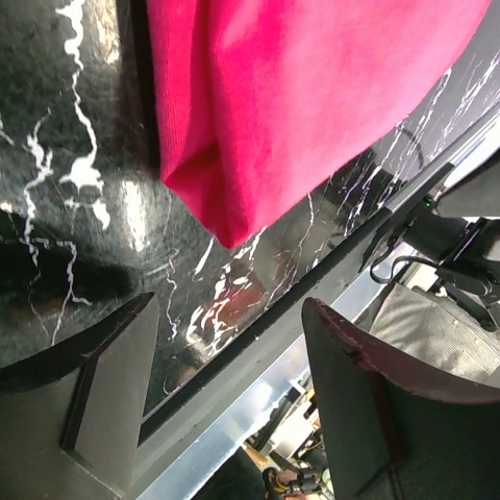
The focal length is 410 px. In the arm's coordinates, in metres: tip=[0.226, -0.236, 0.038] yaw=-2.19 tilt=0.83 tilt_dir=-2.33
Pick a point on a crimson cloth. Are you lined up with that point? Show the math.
Crimson cloth: at (277, 89)
Going straight down, the gripper lands at: (177, 261)
Gap right in the image ≈ 0.019 m
Gap up in the image ≈ 0.078 m
Image right, in the arm's axes = (cos(yaw), sin(yaw)) = (cos(-2.19), sin(-2.19)) = (-0.580, -0.814)
Image up, in the arm's axes = (-sin(yaw), cos(yaw)) = (0.814, -0.580)
Move = gap right × image right + gap up × image up = 0.019 × (-0.580, -0.814) + 0.078 × (0.814, -0.580) = (0.052, -0.061) m
New position = tip + move = (0.226, -0.236) + (0.052, -0.061) = (0.278, -0.297) m
Distance to move = √(0.052² + (-0.061)²) = 0.080 m
Lined up (within 0.02 m)? 0.080 ≥ 0.02, so no
